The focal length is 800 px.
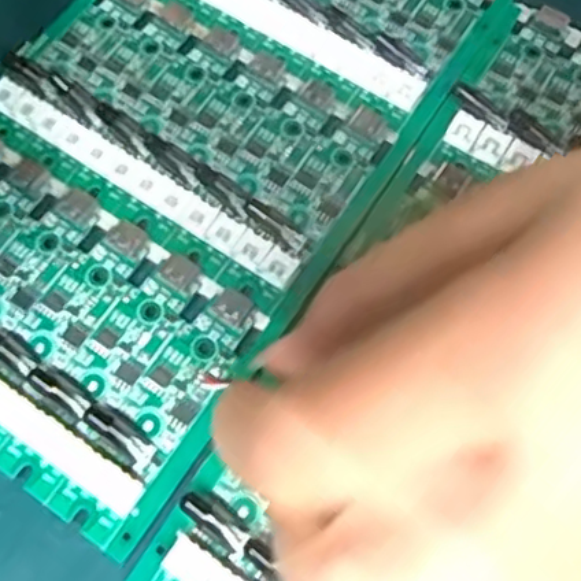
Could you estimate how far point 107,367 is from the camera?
0.619ft

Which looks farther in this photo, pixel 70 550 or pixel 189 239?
pixel 189 239

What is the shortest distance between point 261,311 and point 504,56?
104 mm

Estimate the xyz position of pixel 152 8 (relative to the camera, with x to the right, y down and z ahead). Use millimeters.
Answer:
(-41, -83, 227)

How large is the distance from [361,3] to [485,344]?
0.145 m

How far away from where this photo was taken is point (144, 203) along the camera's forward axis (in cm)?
20.3

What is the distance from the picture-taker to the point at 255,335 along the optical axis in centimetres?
19.6

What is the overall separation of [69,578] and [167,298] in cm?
6.5

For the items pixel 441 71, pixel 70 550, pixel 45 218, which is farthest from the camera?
pixel 441 71

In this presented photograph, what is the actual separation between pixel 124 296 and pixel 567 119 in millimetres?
128

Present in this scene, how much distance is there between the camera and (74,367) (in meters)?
0.188

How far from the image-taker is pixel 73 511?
0.178m

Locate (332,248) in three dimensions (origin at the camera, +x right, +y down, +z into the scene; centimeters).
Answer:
(1.1, -1.1, 20.4)

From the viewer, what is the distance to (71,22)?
0.224m

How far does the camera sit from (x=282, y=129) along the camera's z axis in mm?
215

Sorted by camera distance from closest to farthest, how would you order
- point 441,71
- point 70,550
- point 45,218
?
point 70,550 < point 45,218 < point 441,71

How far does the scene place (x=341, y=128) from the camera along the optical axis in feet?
0.709

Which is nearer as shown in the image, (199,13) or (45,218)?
(45,218)

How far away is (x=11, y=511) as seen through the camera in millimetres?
180

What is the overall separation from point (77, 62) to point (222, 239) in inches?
2.80

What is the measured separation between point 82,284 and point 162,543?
63 mm

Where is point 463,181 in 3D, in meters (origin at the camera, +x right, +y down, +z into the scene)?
(0.045, -0.029, 0.208)
